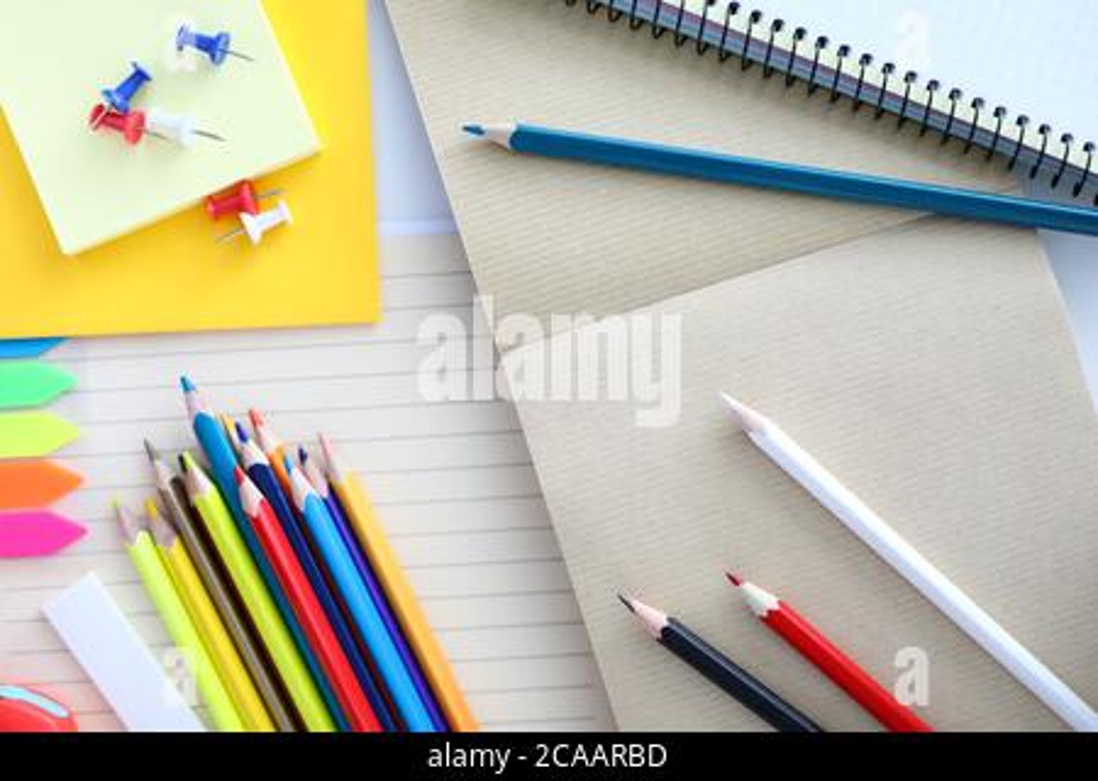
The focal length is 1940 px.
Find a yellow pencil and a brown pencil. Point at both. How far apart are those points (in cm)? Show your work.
Yellow pencil: pixel (398, 591), depth ≈ 52.7 cm
Brown pencil: pixel (220, 591), depth ≈ 52.9 cm
Offset across the image ≈ 4.9 cm
Depth offset = 52.9 - 52.7 = 0.2 cm
Total distance = √(offset across the image² + depth offset²) = √(4.9² + 0.2²) = 4.9 cm
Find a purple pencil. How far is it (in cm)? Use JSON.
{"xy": [372, 586], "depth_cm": 52.9}
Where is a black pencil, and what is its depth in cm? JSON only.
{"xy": [721, 669], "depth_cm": 51.4}
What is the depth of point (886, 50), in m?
0.517
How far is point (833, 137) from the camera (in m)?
0.521
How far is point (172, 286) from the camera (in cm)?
53.8
